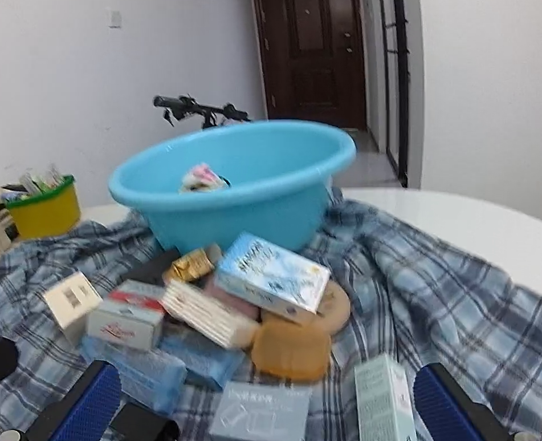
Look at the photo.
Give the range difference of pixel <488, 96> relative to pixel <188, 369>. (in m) Roughly 1.06 m
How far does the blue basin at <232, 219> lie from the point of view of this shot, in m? Roughly 0.32 m
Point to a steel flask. No steel flask in view
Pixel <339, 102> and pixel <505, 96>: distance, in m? Roughly 2.84 m
